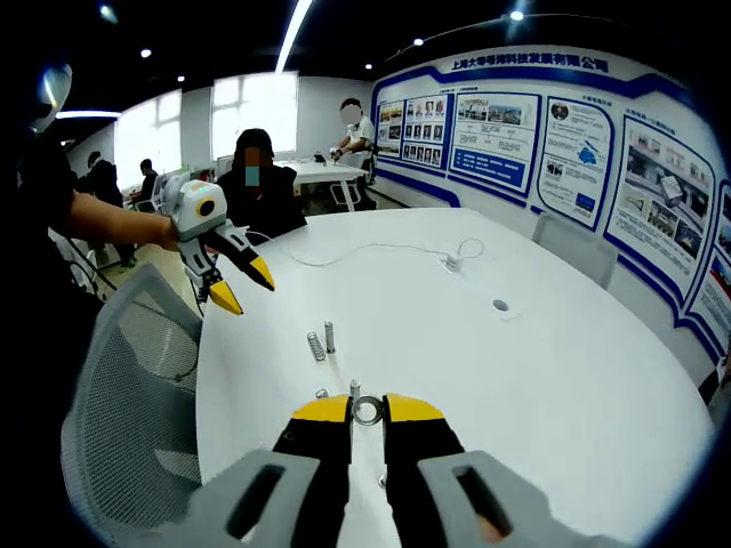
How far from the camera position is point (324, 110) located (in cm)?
367.7

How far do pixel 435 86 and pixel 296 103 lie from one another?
2588 millimetres

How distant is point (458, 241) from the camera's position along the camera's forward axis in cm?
77.1

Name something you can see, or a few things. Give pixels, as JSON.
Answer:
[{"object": "ring", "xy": [367, 409]}]

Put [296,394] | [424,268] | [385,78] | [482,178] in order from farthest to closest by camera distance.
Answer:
[385,78]
[482,178]
[424,268]
[296,394]

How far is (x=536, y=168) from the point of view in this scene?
5.311 feet

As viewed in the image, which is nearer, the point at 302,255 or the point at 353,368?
the point at 353,368

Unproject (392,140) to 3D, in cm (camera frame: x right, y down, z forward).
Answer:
(39.2, -247.4, 365.8)

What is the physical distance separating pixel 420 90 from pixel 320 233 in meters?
3.35

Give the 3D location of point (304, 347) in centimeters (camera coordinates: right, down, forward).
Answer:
(-10.2, 10.0, 35.7)

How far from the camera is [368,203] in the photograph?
9.206 feet

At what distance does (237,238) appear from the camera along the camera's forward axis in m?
0.28

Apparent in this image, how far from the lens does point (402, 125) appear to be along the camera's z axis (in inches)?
128.31

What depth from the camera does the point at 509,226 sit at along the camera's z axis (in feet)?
7.01

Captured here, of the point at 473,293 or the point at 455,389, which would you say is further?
the point at 473,293

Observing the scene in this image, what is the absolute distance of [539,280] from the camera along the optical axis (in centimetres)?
59.0

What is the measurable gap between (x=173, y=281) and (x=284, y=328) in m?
2.23

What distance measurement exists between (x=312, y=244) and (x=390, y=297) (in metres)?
0.31
